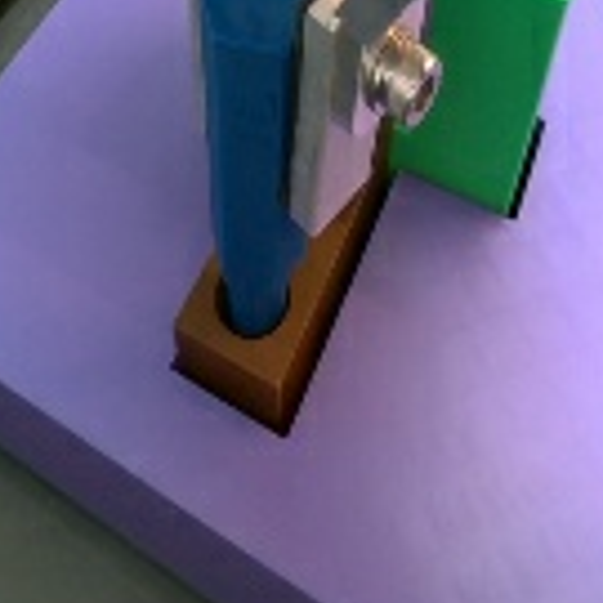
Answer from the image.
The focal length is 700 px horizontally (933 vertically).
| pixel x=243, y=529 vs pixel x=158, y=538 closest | pixel x=243, y=529 |
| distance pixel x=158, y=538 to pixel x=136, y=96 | 105 millimetres |
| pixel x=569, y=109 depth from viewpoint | 221 millimetres |
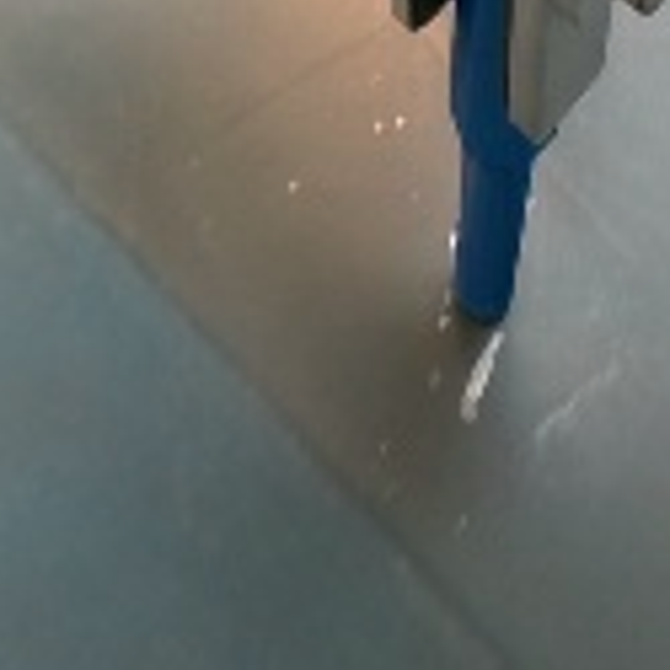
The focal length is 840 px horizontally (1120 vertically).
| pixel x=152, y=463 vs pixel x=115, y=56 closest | pixel x=152, y=463 |
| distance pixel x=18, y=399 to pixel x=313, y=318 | 65 millimetres |
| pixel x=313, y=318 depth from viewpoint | 207 millimetres |
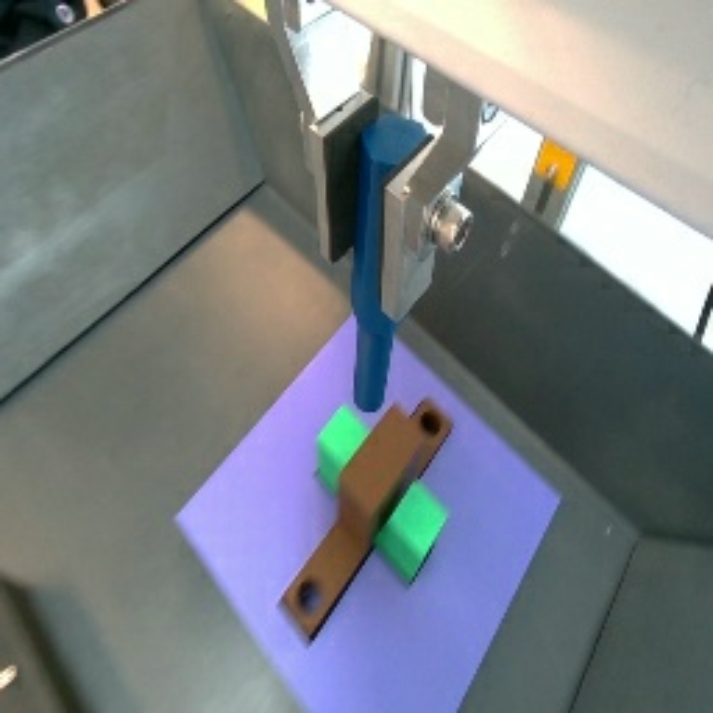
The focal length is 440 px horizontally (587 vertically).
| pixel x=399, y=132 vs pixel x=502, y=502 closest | pixel x=399, y=132 |
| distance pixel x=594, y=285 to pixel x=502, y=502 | 158 millimetres |
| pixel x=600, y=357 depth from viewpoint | 382 millimetres |
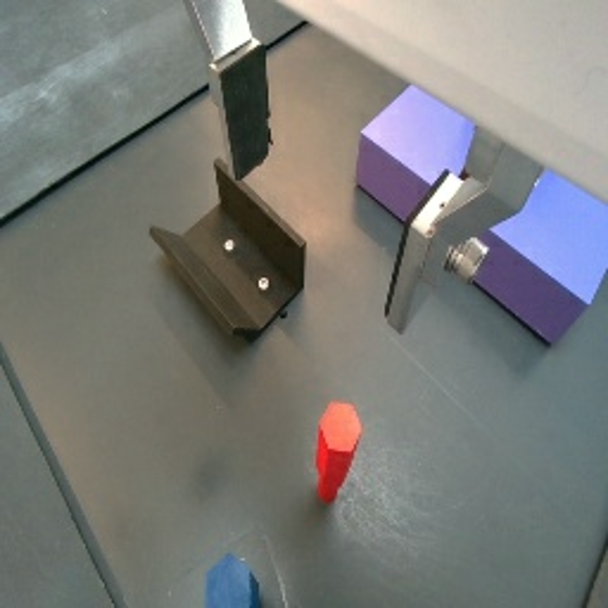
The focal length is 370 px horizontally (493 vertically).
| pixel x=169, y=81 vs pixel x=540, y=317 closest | pixel x=540, y=317 |
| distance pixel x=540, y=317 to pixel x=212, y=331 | 293 millimetres |
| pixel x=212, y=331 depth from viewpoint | 340 millimetres |
